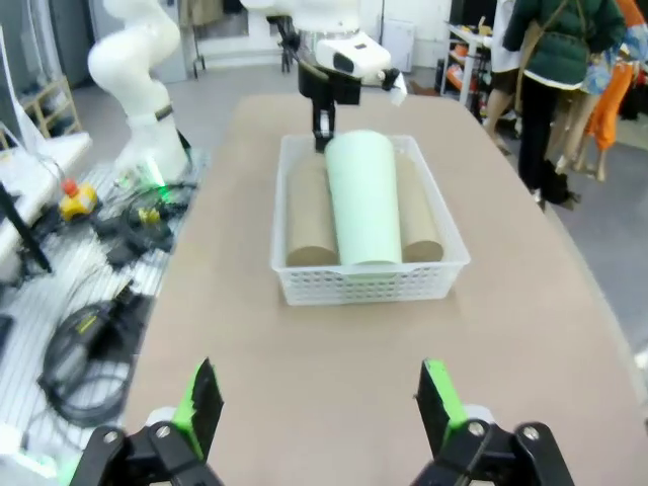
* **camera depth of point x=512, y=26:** 1400 mm.
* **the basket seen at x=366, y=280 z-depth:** 389 mm.
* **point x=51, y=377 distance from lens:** 434 mm.
